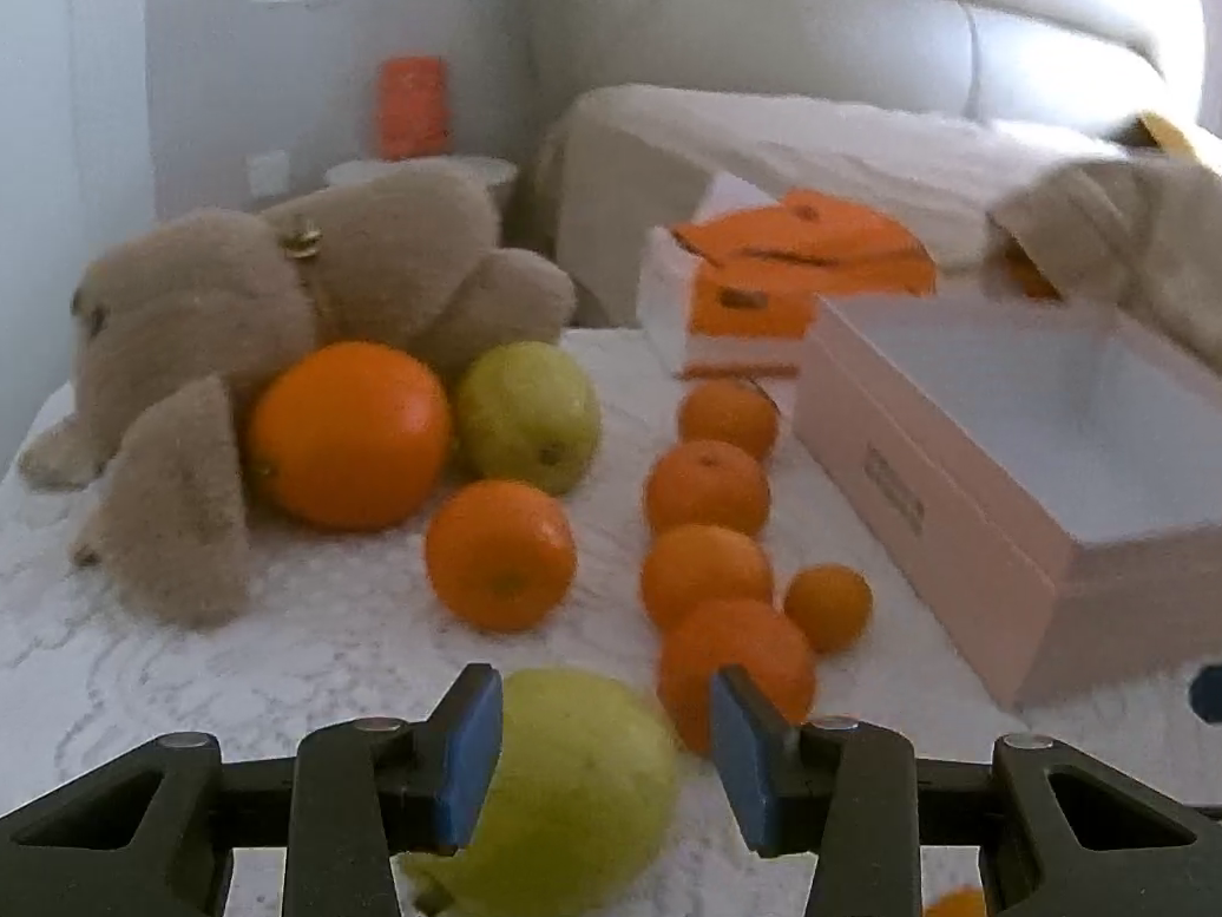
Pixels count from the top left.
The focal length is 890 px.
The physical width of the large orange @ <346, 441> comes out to 72 mm.
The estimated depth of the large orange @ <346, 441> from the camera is 300 mm.
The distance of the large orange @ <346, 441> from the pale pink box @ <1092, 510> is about 332 mm.
